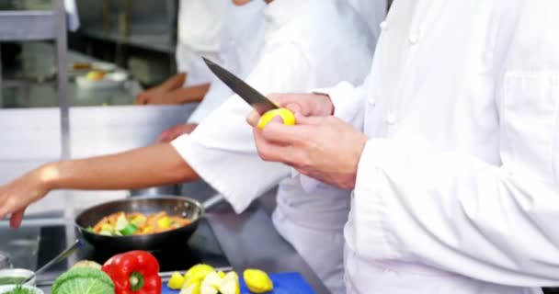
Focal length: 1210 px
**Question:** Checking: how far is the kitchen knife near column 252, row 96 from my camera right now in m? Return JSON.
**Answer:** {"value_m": 1.70}

